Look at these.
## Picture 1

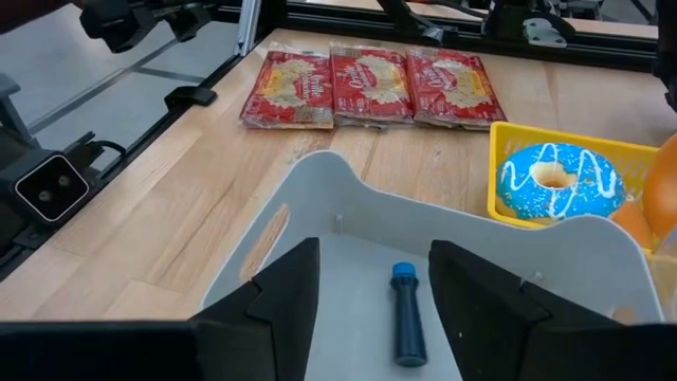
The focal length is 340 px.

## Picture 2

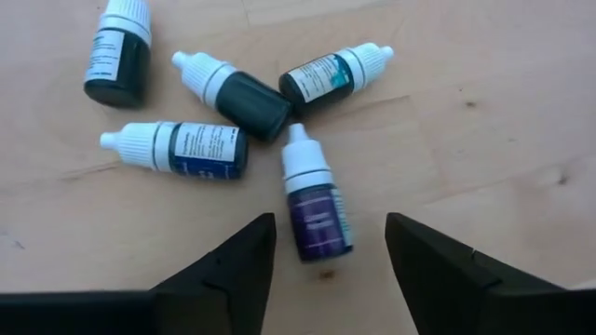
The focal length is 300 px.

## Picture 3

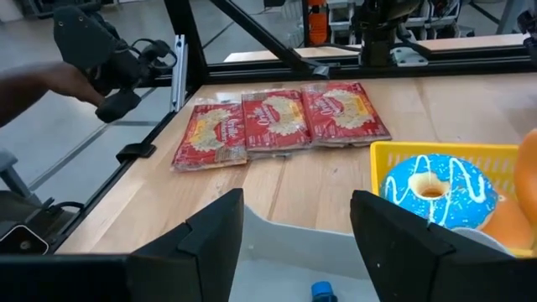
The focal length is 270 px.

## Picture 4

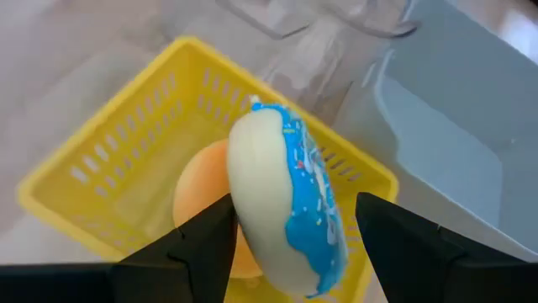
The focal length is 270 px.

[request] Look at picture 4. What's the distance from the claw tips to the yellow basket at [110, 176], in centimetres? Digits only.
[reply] 10.7
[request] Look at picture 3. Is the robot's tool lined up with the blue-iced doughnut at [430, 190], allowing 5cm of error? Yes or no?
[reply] no
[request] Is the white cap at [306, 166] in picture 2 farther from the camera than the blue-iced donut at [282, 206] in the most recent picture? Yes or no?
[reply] yes
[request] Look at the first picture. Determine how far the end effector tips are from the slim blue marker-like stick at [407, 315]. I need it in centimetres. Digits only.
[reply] 13.1
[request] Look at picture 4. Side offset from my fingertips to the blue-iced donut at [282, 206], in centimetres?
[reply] left: 0.7
